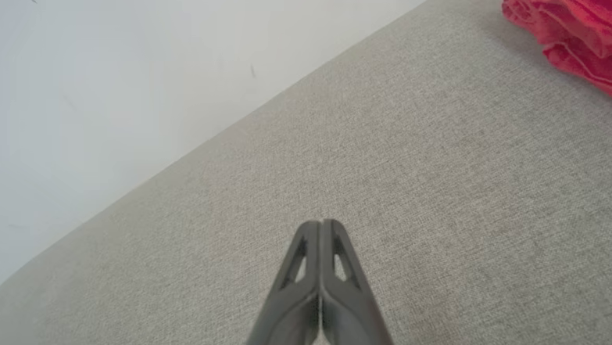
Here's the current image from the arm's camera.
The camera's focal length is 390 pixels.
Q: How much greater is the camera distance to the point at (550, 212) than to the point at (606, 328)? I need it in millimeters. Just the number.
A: 37
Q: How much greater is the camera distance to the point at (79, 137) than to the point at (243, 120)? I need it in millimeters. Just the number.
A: 224
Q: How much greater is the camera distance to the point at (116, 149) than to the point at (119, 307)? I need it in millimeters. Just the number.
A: 408
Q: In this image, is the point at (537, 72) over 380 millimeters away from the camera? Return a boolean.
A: false
